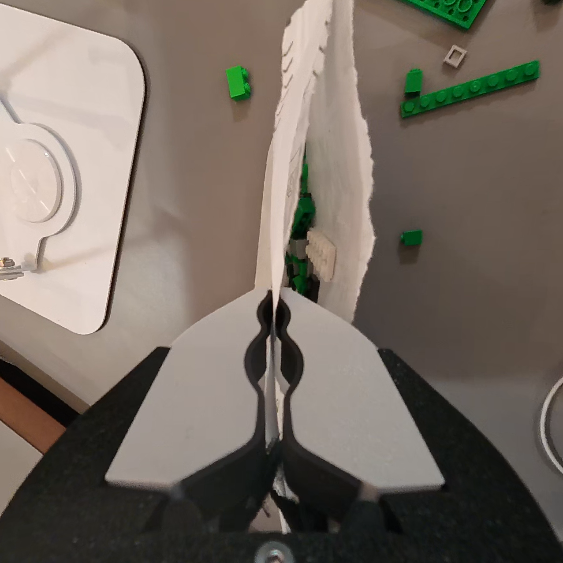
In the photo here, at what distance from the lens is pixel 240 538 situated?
48mm

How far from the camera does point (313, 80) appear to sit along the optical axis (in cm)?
11.2

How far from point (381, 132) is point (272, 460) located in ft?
0.63

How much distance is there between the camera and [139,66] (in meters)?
0.25

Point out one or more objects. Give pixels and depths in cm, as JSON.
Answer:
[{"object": "torn paper bag", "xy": [333, 151], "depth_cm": 12.6}]

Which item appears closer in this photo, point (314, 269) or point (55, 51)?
point (314, 269)

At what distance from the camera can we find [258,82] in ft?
0.77

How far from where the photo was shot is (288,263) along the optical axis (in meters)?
0.17

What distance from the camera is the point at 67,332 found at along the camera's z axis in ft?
1.03

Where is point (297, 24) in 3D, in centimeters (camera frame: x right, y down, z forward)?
(0.5, -8.3, 12.7)

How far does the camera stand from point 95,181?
0.28 m

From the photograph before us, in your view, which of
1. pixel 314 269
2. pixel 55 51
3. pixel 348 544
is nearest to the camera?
pixel 348 544

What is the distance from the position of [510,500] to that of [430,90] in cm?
21.0

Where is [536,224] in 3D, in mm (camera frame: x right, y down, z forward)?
(139, -29, 203)

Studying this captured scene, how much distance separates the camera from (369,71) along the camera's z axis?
0.712ft

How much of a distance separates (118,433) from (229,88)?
231mm

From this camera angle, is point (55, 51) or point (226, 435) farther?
point (55, 51)

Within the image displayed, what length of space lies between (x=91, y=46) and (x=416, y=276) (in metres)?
0.27
